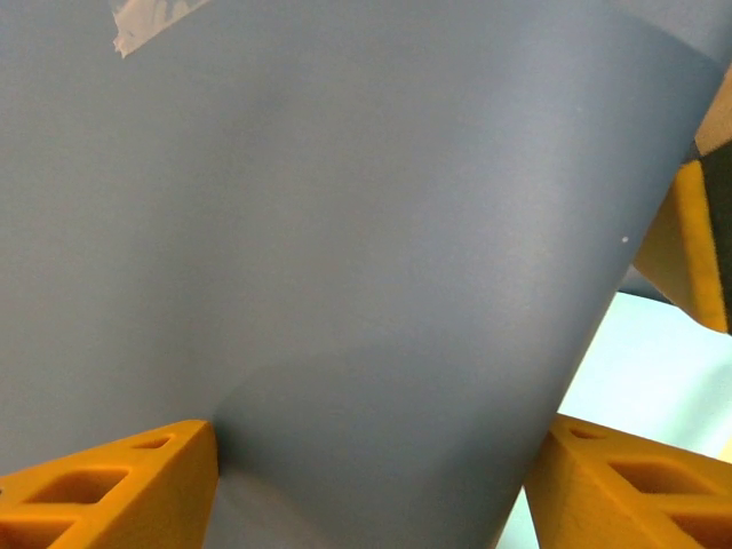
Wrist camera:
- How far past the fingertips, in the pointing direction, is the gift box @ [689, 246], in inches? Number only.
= 0.5
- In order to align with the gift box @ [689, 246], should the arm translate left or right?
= right
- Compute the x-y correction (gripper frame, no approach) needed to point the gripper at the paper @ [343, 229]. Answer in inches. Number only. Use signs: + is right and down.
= [-0.2, -1.7]
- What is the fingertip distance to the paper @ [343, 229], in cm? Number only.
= 4.4
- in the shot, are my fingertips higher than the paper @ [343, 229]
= no
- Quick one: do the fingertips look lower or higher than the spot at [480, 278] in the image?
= lower
